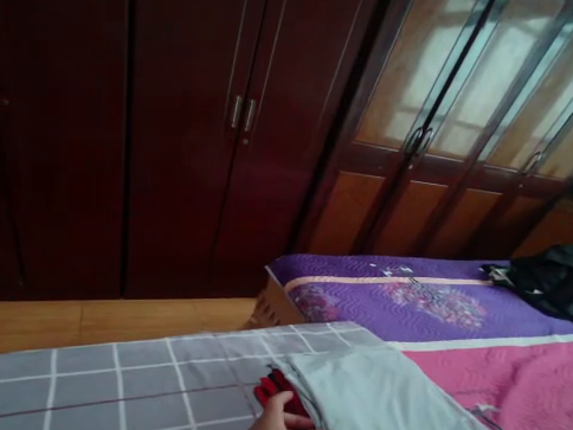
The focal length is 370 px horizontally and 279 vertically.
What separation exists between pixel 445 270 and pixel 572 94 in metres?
1.203

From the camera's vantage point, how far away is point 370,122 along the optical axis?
160.4 centimetres

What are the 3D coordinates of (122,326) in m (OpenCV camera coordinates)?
(-0.685, 0.608, 1.415)

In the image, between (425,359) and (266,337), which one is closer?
(266,337)

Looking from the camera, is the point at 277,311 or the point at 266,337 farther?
the point at 277,311

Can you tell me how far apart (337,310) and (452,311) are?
1.375ft

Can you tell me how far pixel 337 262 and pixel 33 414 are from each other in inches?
43.02

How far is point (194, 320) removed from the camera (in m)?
1.522

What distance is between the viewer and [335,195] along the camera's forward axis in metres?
1.726

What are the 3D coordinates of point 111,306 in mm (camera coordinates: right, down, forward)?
(-793, 540, 1562)

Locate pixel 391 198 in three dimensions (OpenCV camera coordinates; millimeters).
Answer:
(481, -83, 1819)

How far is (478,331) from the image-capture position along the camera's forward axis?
106.0 cm

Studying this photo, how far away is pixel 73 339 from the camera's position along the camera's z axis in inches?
50.59

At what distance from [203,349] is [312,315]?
56.9 cm

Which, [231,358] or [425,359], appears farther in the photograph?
[425,359]

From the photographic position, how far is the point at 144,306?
159.5 cm

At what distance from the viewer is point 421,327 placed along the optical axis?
1.001 meters

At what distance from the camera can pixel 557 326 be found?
3.952 ft

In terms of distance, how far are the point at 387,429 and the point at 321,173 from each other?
4.606 ft

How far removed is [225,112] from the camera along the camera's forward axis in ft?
4.694

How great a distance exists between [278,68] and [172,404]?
1.373 meters

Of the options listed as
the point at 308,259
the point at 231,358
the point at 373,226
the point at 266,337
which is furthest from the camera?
the point at 373,226

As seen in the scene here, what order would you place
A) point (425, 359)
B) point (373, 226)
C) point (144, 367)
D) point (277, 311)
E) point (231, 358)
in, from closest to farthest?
point (144, 367) → point (231, 358) → point (425, 359) → point (277, 311) → point (373, 226)
